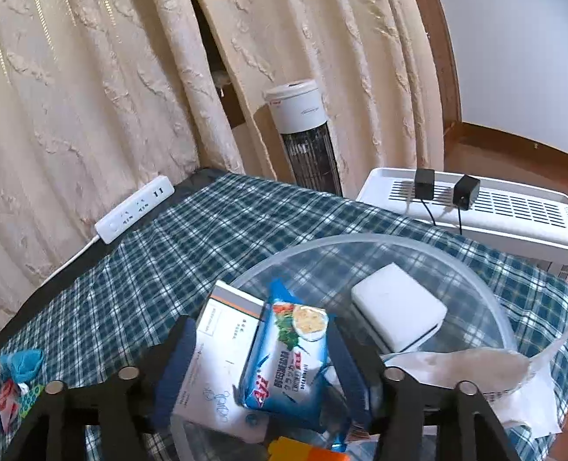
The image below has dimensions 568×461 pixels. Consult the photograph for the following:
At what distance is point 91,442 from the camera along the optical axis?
0.454ft

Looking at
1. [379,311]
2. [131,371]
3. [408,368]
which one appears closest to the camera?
[131,371]

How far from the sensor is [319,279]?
23.9 cm

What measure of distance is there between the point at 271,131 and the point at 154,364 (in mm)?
593

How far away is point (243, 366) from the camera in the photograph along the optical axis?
0.506 feet

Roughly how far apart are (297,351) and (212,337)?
5.5 centimetres

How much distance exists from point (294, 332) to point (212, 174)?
454mm

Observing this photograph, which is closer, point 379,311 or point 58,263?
point 379,311

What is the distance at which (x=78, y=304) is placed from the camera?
0.318 metres

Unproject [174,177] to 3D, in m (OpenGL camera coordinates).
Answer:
(-0.239, 0.121, -0.556)

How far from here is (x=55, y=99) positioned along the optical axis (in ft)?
1.048

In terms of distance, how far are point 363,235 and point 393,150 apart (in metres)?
0.835

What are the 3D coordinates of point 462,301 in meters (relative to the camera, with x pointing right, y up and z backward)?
(0.134, -0.049, -0.163)

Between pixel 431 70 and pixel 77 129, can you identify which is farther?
pixel 431 70

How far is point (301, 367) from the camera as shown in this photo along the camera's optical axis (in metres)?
0.149

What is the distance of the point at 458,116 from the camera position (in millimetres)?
1870

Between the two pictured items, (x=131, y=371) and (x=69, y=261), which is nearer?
(x=131, y=371)

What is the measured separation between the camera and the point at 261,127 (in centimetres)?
58.1

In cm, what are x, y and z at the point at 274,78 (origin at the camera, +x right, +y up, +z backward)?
(-1.7, 38.0, -59.5)

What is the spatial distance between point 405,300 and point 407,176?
0.487 meters

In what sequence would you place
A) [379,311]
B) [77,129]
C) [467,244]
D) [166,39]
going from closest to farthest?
[379,311] → [467,244] → [77,129] → [166,39]

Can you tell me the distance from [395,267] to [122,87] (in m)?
0.510

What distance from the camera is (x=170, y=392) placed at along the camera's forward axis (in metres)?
0.070
